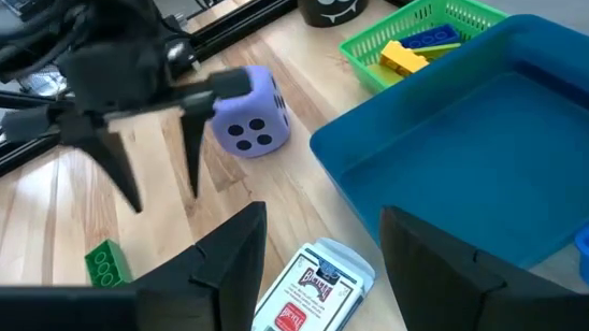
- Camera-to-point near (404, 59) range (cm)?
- The camera is 38.1 cm from the point near (404, 59).
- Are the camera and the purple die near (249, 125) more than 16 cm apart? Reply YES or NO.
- YES
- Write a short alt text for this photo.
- A robot's wrist camera looks down at a wooden table with a purple die, a green toy brick, a card box and a blue tray.
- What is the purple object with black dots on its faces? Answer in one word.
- Die
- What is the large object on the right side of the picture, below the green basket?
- A blue tray
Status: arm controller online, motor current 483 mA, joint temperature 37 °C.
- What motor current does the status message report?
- The status message reports a motor current of 483 mA.
